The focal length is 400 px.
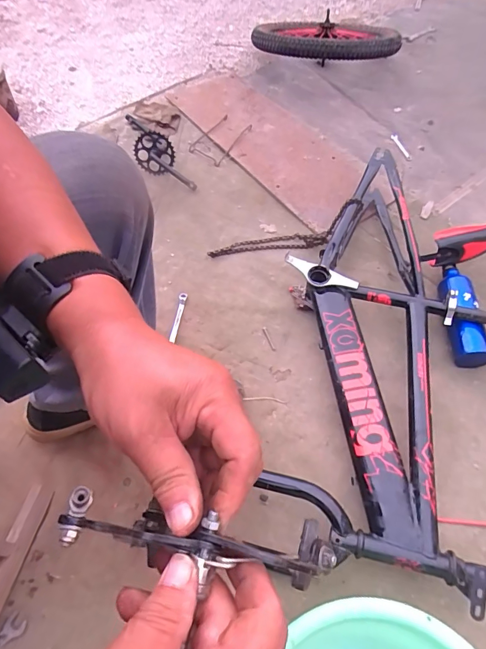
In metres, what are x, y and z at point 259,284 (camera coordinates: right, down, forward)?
(0.037, -0.091, 0.902)

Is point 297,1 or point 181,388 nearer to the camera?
point 181,388

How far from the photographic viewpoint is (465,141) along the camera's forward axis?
1.115 meters

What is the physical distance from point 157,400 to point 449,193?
1034 millimetres

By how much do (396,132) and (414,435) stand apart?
0.872m

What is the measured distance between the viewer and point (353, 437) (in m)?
0.672

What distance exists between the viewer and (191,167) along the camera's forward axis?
111.4 centimetres

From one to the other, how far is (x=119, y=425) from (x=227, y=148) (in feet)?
3.442

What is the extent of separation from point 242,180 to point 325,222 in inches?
10.64

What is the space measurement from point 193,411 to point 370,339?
665mm

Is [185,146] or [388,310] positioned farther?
[185,146]

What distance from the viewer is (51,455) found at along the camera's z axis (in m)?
0.728

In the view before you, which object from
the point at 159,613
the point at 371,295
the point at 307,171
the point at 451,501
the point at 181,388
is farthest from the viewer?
the point at 307,171

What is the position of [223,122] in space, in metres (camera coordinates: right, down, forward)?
(-0.056, -0.597, 1.175)

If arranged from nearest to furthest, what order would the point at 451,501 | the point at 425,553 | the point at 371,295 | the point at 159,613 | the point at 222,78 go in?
the point at 159,613, the point at 425,553, the point at 451,501, the point at 371,295, the point at 222,78

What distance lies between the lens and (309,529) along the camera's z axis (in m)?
0.268

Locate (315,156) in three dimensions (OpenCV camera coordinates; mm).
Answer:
(204, -471, 1099)

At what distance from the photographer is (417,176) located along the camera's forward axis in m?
1.025

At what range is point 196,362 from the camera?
0.243 meters

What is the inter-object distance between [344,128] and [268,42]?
0.398 metres

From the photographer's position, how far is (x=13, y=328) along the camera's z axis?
27.3cm

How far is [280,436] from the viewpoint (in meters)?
0.739

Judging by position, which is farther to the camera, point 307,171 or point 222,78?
point 222,78
